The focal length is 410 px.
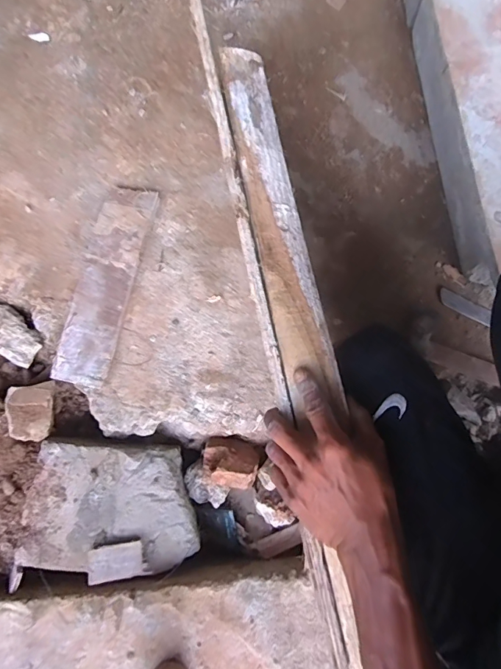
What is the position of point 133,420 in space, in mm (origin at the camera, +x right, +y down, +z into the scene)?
(-207, 149, 782)

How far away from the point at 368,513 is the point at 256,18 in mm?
996

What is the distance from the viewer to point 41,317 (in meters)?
0.830

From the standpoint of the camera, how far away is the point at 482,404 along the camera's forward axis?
0.757m

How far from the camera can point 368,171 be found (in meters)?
0.805

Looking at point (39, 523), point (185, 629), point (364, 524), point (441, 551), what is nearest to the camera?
point (364, 524)

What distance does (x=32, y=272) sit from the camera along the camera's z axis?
0.840 metres

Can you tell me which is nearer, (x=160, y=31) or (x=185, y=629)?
(x=185, y=629)

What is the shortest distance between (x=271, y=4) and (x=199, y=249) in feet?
1.937

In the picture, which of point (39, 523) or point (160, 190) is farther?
point (160, 190)

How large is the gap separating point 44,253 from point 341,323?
0.603 metres

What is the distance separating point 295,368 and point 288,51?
78.0cm

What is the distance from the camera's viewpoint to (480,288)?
2.469 feet

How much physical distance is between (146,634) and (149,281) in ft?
1.886

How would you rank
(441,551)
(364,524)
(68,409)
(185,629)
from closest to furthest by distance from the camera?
1. (364,524)
2. (441,551)
3. (185,629)
4. (68,409)

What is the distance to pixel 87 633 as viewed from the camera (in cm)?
70.5

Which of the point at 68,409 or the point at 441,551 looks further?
the point at 68,409

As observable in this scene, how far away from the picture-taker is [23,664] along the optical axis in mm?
714

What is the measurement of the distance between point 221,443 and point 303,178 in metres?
0.541

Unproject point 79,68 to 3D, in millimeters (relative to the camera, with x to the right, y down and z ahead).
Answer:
(-370, -582, 880)

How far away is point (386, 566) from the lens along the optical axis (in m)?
0.344

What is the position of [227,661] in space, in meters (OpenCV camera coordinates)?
(-0.030, 0.493, 0.680)

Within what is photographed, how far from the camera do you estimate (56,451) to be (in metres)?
0.765
